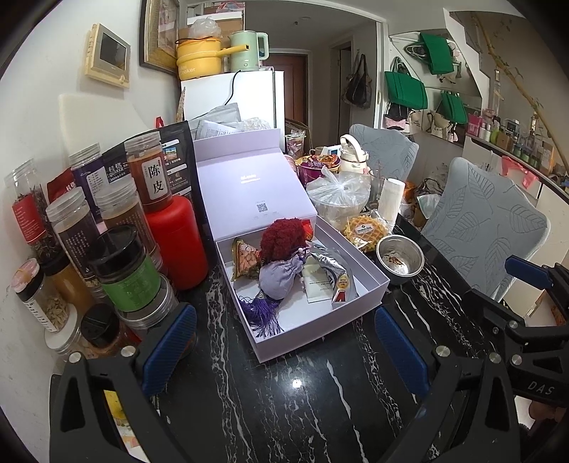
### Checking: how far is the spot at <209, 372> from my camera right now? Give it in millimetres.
250 millimetres

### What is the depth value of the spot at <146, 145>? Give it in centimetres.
24.2 centimetres

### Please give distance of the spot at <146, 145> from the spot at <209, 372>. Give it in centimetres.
32.8 centimetres

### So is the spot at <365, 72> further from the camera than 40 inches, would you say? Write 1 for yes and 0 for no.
1

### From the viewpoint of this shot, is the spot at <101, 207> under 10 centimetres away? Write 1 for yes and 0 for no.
0

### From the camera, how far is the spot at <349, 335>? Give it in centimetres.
29.7 centimetres

